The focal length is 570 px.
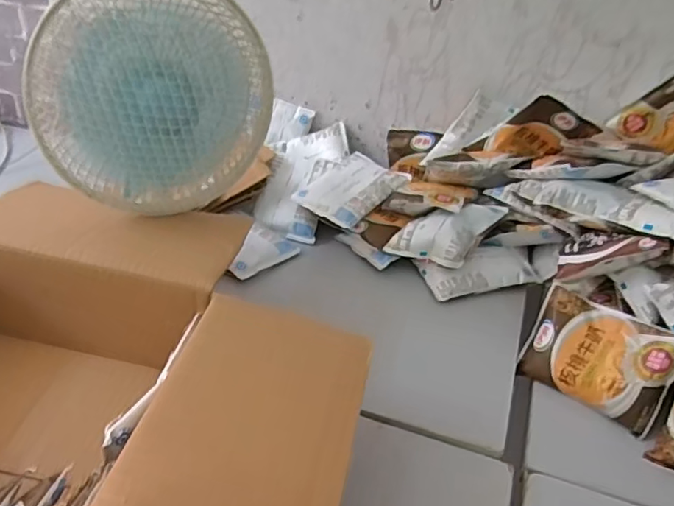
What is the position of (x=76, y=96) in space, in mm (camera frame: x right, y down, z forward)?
(-230, -137, 499)

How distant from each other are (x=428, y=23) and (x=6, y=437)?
24.72 inches

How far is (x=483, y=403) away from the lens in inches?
20.72

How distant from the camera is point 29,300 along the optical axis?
19.96 inches

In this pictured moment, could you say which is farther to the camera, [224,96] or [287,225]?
[287,225]

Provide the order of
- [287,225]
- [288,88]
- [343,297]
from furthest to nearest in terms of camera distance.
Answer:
[288,88], [287,225], [343,297]

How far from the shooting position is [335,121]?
81.2 cm

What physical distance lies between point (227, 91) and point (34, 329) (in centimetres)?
29.7

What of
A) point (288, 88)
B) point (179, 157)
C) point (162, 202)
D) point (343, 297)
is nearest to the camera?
point (179, 157)

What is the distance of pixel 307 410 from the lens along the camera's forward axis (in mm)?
369

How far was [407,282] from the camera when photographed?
66.6 cm

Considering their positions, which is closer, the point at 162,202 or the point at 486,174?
the point at 162,202

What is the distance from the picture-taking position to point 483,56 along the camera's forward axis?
0.707 meters

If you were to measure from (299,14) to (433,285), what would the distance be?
391 millimetres

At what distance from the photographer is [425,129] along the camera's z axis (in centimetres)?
77.7

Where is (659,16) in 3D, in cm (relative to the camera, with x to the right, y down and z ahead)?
(34.1, -24.9, 63.5)

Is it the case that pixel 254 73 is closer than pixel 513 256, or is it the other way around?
pixel 254 73

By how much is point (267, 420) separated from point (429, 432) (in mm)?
190

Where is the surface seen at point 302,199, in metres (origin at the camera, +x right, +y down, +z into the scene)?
(-0.045, -0.066, 0.718)

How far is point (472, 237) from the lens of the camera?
66.5cm

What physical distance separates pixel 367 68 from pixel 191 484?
1.957ft

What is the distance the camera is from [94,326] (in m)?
0.495

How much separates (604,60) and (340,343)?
0.481 m
